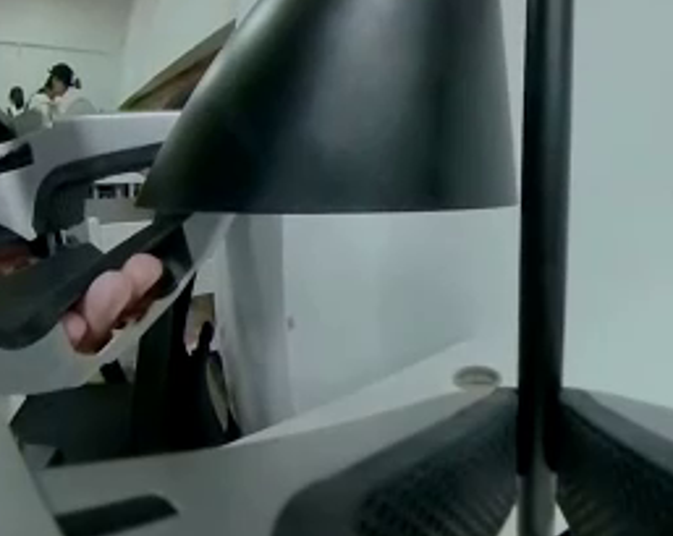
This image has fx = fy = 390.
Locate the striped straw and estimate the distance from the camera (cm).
I can't tell, because I don't see any striped straw.
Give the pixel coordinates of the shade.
(362,87)
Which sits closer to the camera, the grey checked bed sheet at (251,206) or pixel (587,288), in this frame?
This image doesn't seem to have a grey checked bed sheet in it.
